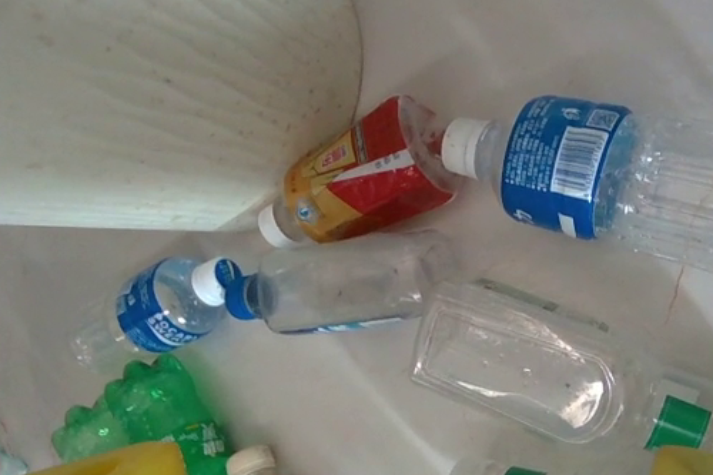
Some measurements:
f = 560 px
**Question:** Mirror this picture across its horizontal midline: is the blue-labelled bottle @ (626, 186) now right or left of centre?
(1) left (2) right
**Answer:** (2) right

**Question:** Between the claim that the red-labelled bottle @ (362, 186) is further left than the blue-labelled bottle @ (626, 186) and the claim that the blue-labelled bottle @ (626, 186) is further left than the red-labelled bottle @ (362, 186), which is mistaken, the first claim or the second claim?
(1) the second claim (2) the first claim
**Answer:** (1) the second claim

